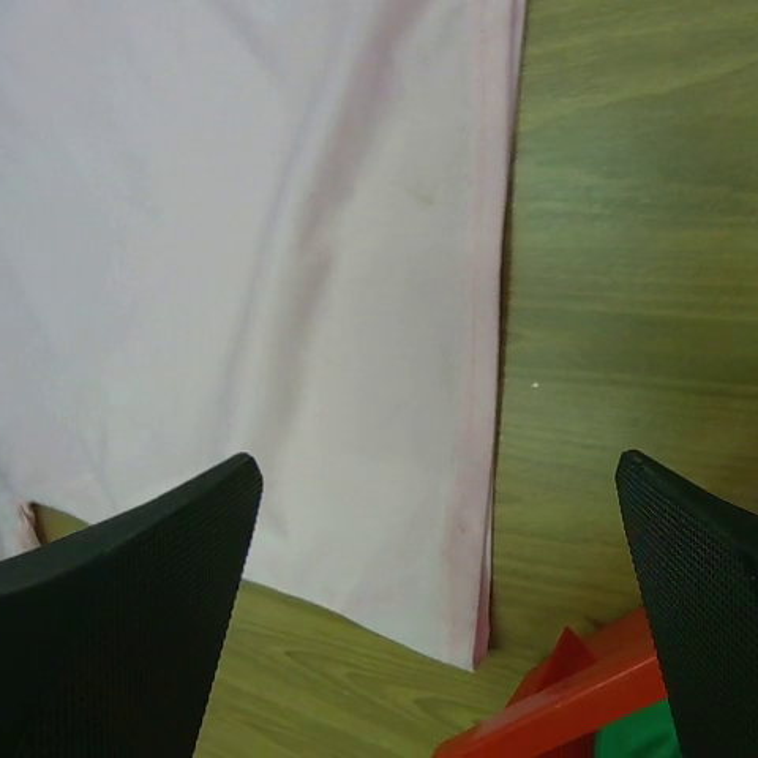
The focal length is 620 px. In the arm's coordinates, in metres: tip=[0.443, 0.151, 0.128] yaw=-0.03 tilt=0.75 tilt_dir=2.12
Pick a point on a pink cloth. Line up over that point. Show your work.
Pink cloth: at (228, 206)
Where the gripper would land: (570, 366)
Error right in the picture ≈ -0.172 m
Error up in the picture ≈ 0.064 m
Picture right, in the arm's axes = (cos(yaw), sin(yaw)) = (cos(-0.03), sin(-0.03)) = (1.000, -0.030)
Picture up, in the arm's axes = (-sin(yaw), cos(yaw)) = (0.030, 1.000)
Move = error right * picture right + error up * picture up = -0.172 * (1.000, -0.030) + 0.064 * (0.030, 1.000) = (-0.170, 0.069) m
Target = tip + move = (0.443, 0.151) + (-0.170, 0.069) = (0.273, 0.220) m
Distance to move = sqrt((-0.170)^2 + 0.069^2) = 0.183 m
Lined up before moving (within 0.02 m)? 0.183 >= 0.02, so no
